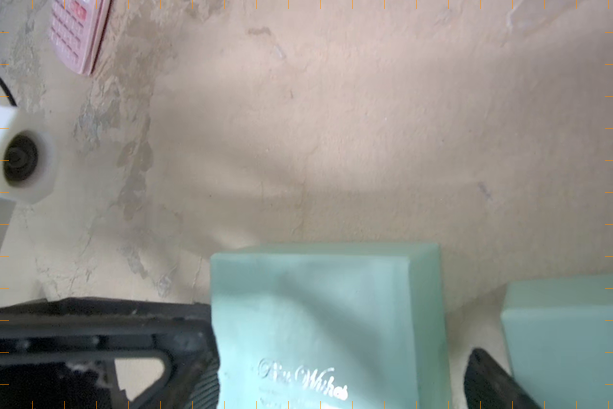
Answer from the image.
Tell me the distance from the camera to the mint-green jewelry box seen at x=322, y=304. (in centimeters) 11.1
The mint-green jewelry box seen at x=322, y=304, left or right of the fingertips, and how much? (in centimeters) left by 0.6
